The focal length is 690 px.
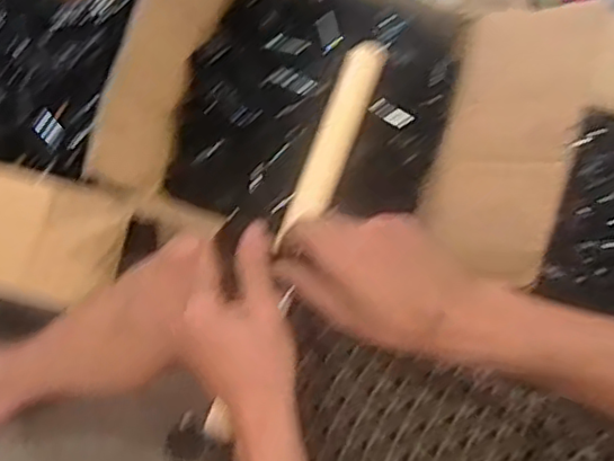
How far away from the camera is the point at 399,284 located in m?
0.463

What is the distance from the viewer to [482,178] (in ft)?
2.320

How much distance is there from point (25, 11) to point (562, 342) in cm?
73.5

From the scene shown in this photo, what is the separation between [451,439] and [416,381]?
0.042 metres

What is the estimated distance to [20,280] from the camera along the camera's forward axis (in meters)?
0.735

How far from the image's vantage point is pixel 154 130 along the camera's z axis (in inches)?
28.76

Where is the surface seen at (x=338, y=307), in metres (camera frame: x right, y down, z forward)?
(0.017, 0.050, 0.482)

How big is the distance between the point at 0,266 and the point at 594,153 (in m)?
0.685

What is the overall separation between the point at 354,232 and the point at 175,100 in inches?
14.11

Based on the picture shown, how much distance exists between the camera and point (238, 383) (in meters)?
0.455

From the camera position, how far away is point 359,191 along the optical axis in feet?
2.655

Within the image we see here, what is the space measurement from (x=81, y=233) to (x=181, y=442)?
37.4 cm

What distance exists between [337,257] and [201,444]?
152 mm

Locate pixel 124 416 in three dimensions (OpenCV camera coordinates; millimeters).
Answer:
(-260, 259, 952)

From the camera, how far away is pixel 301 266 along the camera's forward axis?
0.490 m

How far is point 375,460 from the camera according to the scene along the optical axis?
0.500 metres

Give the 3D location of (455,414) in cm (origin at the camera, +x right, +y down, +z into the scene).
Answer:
(9.5, 12.3, 50.7)

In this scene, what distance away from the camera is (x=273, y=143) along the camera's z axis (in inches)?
32.12
